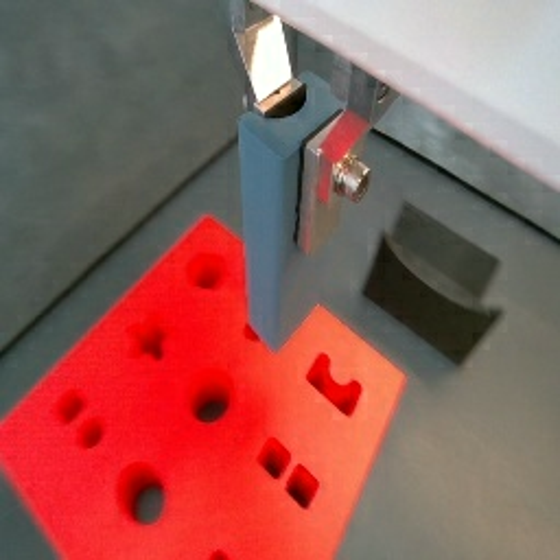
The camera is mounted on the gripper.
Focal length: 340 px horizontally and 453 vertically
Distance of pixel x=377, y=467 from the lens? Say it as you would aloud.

thirty centimetres

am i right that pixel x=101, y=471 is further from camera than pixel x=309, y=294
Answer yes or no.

yes

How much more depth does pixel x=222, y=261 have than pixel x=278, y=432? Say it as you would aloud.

eight centimetres

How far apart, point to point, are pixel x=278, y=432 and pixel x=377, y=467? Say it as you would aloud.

ten centimetres

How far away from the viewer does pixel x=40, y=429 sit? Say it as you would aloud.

twenty-five centimetres

